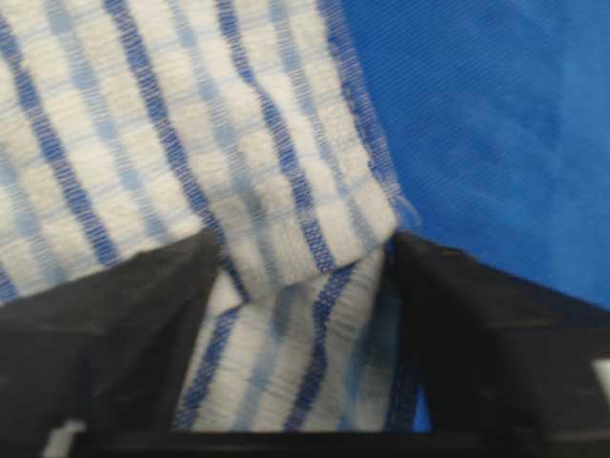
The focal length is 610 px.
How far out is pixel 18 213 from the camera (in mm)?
148

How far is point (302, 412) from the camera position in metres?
0.161

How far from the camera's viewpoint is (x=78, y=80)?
0.148 m

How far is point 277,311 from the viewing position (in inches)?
6.49

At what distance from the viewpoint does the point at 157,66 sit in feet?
0.492

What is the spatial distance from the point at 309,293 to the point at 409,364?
0.108 feet

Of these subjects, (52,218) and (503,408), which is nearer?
(503,408)

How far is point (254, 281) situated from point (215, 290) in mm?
10

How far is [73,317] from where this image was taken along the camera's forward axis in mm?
99

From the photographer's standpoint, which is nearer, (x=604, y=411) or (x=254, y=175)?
(x=604, y=411)

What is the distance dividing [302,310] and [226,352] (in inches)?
0.91

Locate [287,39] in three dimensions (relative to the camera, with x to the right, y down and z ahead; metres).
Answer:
(-0.002, -0.049, 0.161)

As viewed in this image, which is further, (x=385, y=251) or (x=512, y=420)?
(x=385, y=251)

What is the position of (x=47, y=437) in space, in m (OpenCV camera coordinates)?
(-0.035, 0.030, 0.085)

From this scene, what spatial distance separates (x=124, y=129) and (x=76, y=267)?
3.6 centimetres

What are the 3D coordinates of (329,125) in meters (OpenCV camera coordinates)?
(0.010, -0.027, 0.166)

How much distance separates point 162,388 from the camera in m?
0.128

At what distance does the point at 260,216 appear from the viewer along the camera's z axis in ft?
0.517

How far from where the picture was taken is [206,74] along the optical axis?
0.153 meters

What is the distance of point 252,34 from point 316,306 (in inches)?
2.91
